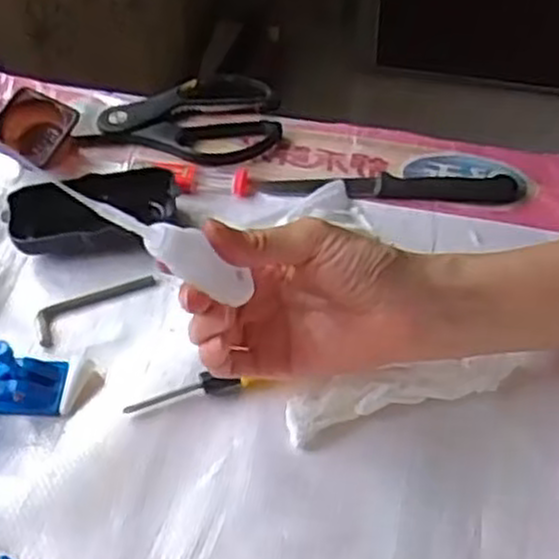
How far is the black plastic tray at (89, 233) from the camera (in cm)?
51.9
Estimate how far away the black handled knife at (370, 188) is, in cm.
55.7
